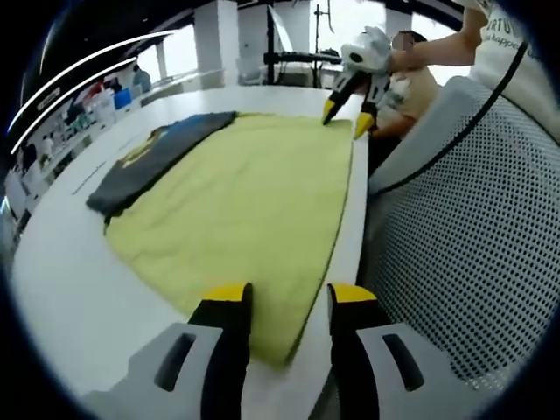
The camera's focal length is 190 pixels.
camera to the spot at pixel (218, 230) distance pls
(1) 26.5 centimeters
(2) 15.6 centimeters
2

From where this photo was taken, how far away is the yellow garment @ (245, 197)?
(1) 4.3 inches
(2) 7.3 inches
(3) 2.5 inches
2

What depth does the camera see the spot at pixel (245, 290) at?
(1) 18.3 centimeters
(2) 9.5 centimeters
2

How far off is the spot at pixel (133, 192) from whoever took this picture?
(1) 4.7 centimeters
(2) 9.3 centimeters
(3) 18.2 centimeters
3

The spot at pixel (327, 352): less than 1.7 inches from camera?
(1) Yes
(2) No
2

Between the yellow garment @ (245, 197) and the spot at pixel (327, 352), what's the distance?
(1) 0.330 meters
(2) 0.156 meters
2

